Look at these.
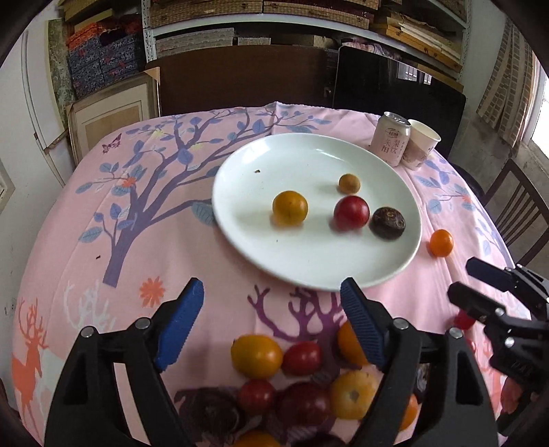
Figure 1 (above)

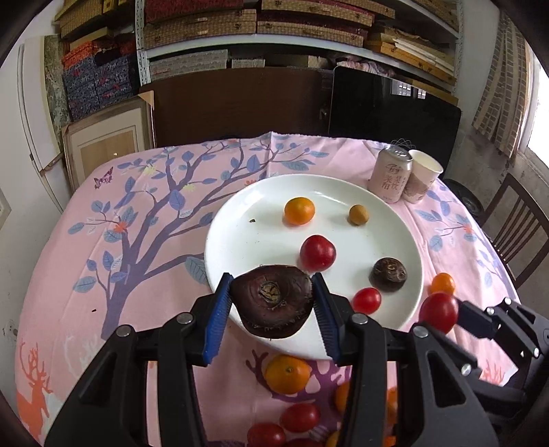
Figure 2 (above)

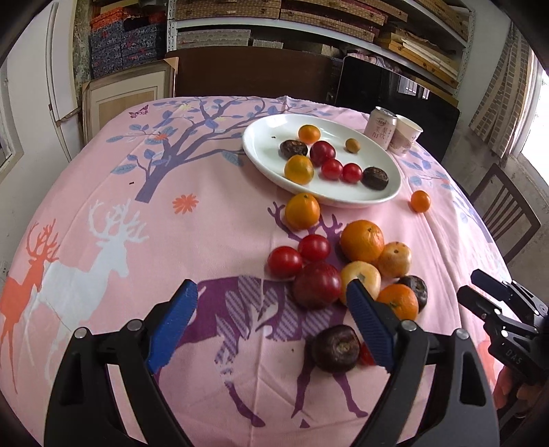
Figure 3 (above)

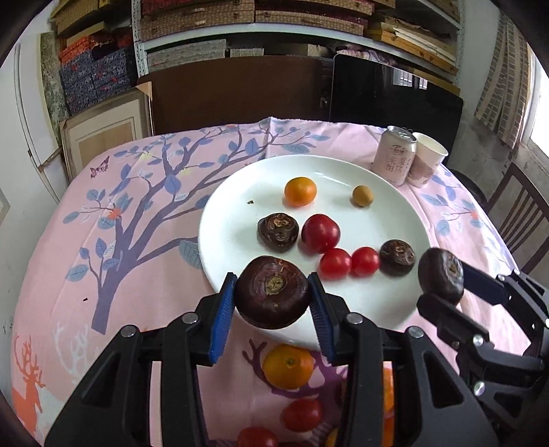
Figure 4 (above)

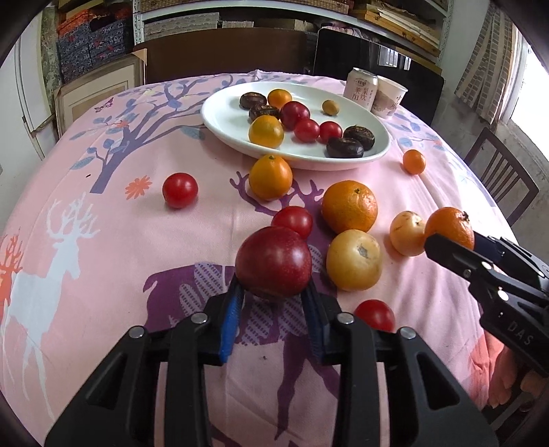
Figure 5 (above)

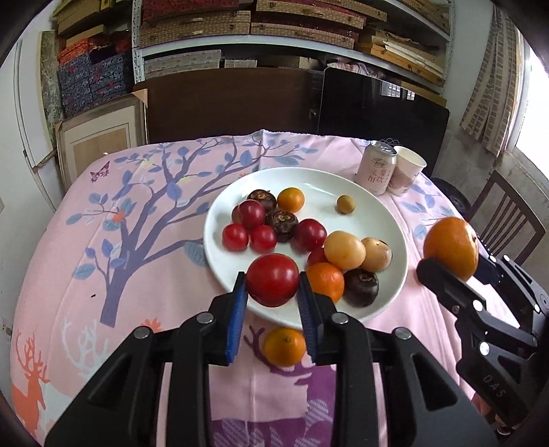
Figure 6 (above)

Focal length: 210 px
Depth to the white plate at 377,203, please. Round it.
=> ~30 cm
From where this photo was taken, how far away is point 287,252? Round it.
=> ~25 cm
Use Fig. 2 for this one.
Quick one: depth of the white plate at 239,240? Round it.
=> ~26 cm
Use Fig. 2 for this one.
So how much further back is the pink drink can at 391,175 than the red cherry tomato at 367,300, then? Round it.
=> ~12 cm
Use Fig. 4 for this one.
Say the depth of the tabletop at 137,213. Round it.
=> ~26 cm
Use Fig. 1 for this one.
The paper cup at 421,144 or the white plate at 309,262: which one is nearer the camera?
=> The white plate
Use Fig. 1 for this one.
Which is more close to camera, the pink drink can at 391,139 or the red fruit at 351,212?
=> The red fruit
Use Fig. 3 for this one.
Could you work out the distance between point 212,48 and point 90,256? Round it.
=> ~112 cm
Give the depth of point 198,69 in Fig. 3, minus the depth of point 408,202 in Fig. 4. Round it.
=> 59 cm
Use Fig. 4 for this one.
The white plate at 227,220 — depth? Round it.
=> ~23 cm
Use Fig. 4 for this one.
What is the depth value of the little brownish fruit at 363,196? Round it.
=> ~25 cm
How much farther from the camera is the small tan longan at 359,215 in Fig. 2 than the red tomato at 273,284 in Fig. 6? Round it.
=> 17 cm
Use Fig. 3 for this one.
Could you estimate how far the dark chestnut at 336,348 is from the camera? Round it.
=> ~14 cm
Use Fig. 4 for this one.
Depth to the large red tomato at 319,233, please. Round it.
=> ~20 cm
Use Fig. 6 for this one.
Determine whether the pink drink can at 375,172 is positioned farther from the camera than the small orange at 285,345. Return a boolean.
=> True
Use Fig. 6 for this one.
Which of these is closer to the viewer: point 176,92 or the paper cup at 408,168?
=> The paper cup at 408,168
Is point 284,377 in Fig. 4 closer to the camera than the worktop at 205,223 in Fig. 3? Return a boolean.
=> True
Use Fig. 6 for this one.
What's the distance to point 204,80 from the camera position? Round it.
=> ~79 cm
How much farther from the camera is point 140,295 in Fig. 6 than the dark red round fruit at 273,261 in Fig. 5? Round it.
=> 10 cm
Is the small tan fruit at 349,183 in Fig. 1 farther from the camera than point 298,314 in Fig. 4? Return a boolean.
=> True
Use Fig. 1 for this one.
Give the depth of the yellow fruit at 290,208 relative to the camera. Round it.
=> ~22 cm
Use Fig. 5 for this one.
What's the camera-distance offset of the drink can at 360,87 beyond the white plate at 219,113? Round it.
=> ~6 cm
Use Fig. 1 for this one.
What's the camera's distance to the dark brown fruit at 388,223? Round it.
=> ~21 cm
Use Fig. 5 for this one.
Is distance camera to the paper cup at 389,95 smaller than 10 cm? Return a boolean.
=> False
